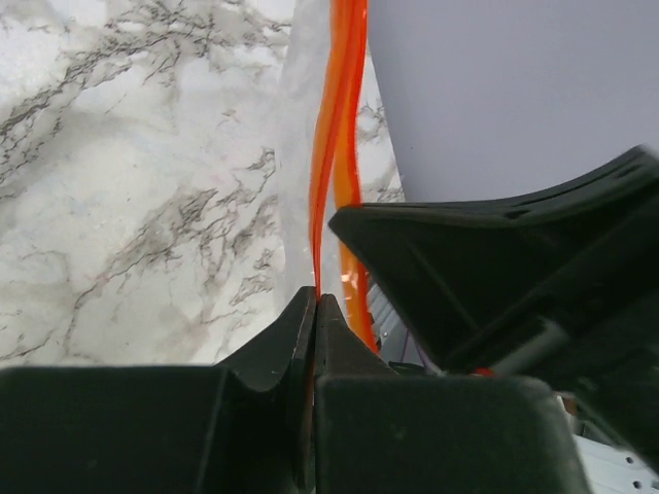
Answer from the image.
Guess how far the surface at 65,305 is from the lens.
~25.3cm.
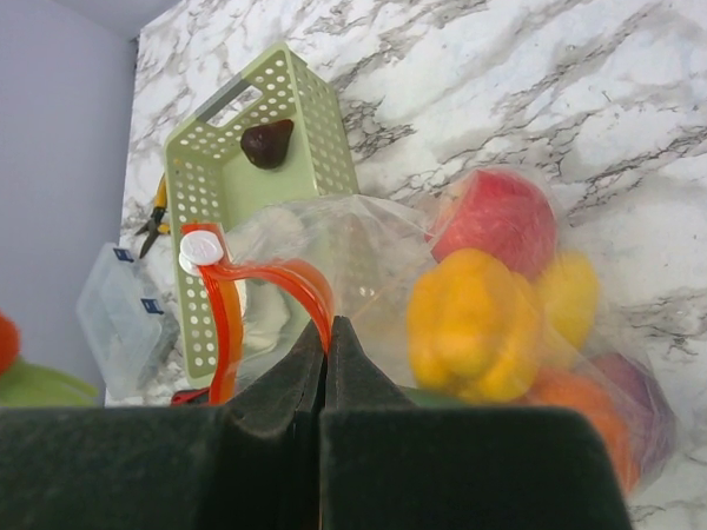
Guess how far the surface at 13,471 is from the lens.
~3.1cm.
